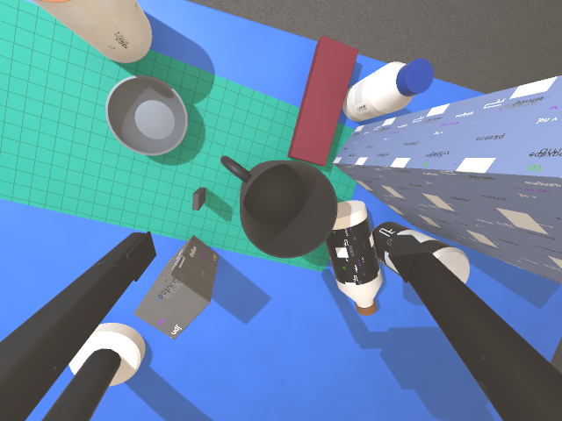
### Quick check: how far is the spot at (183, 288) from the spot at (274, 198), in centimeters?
around 16.7 cm

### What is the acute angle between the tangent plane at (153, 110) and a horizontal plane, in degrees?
around 0°

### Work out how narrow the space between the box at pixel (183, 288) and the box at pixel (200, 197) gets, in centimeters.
around 4.9 cm

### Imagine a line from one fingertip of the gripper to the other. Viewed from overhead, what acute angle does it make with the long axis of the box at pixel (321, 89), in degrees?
around 76°

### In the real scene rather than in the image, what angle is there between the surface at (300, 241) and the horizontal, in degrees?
around 90°

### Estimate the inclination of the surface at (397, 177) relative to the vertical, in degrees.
around 0°

